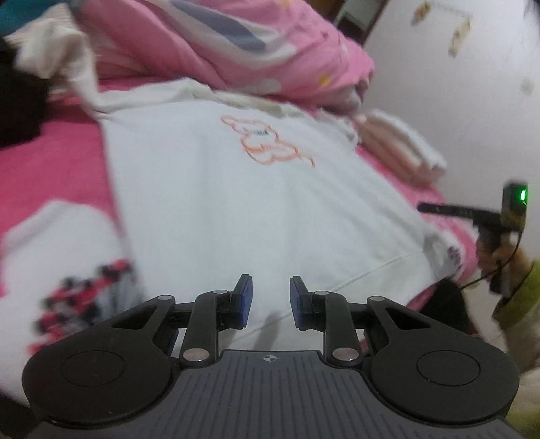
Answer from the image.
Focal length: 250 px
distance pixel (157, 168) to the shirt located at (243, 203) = 3.9 inches
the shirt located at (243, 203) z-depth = 10.2 inches
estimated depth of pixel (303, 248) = 9.7 inches
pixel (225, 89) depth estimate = 22.2 inches
